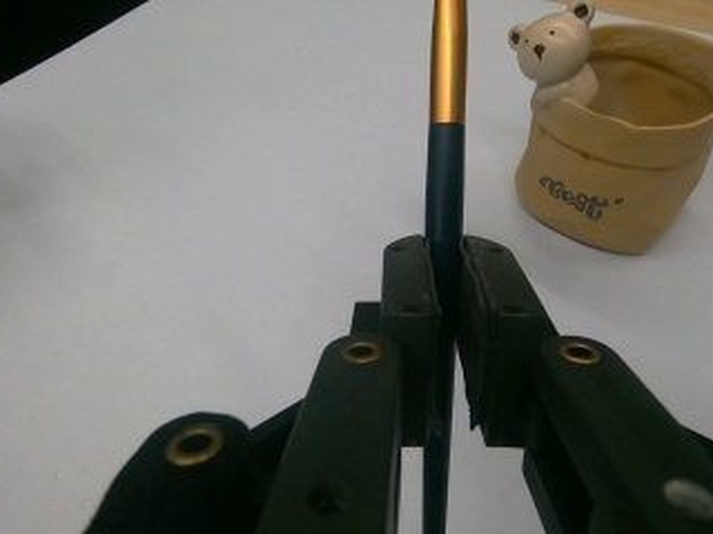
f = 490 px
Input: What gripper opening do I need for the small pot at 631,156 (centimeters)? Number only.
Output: 6.8
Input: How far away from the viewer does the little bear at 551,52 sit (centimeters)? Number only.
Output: 17.9
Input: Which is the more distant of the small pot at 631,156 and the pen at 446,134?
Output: small pot
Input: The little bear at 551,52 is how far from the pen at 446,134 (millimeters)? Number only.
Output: 119
